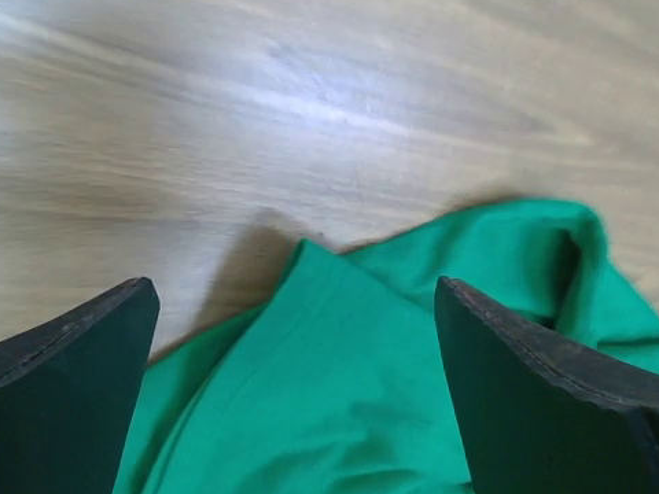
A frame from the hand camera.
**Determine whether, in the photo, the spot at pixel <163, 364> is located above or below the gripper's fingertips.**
below

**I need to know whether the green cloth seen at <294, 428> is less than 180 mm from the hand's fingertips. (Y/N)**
Y

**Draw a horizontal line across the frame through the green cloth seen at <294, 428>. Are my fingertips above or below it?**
above

